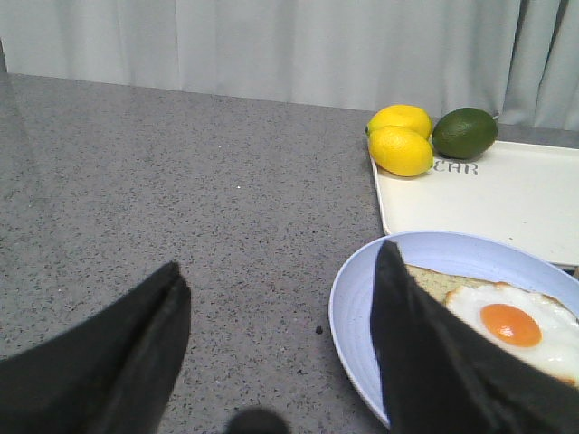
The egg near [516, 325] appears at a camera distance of 31 centimetres.
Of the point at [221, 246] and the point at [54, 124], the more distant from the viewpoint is the point at [54, 124].
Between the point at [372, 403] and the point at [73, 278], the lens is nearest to the point at [372, 403].
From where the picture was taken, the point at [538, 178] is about 57 centimetres away.
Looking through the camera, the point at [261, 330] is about 34 centimetres away.
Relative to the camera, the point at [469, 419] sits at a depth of 7 centimetres.
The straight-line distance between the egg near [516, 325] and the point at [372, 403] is 12 centimetres.
